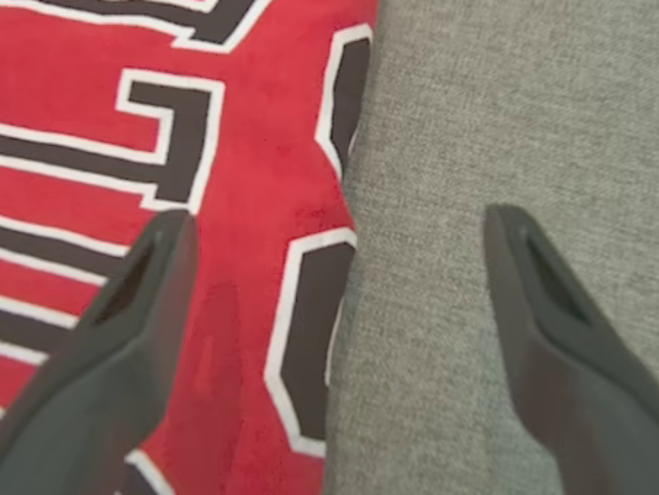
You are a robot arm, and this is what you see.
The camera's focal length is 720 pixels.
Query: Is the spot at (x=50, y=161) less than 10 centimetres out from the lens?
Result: no
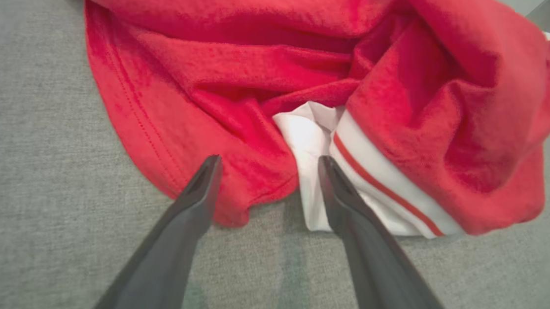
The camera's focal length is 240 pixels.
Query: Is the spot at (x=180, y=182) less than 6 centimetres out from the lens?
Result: no
